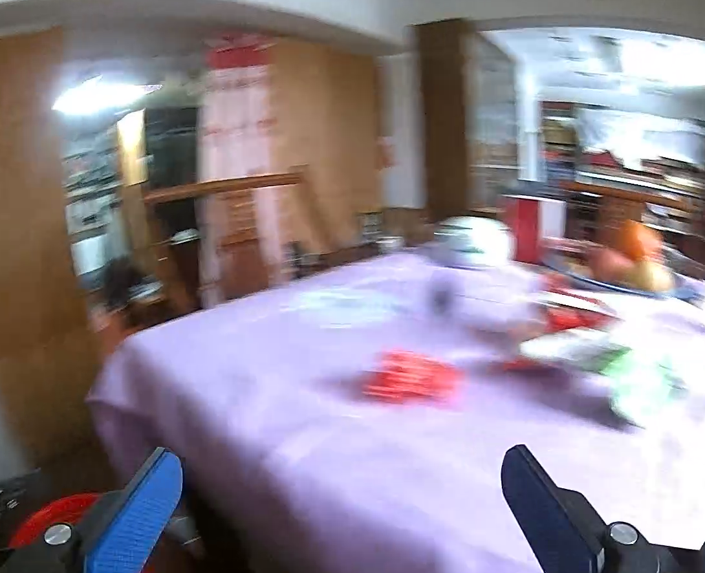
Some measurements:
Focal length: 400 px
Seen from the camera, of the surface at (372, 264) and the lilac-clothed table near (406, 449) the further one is the surface at (372, 264).
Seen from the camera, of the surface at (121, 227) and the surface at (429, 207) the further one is the surface at (121, 227).
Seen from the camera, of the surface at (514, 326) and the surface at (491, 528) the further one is the surface at (514, 326).
